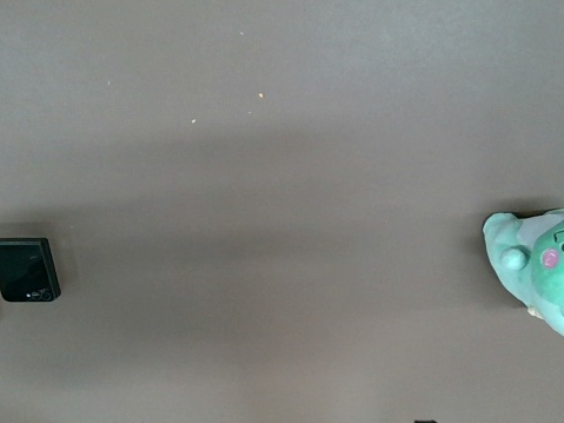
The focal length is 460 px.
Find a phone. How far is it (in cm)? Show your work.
Position in the image: (25, 270)
Opposite edges: (16, 238), (30, 302)
Apparent span = √((30 − 16)² + (302 − 238)²) = 66 px
Physical span ≈ 8.5 cm
Distance = focal length × physical span / apparent span = 460 × 8.5 / 66 = 59.2 cm
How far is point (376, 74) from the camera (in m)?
0.475
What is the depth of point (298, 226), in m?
0.543
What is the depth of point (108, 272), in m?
0.579
